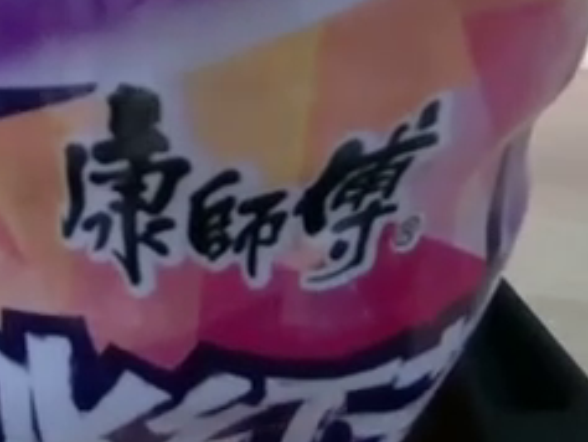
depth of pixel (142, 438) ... 0.073 m.
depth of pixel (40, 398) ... 0.070 m.
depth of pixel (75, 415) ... 0.071 m.
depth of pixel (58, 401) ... 0.070 m.
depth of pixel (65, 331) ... 0.066 m.
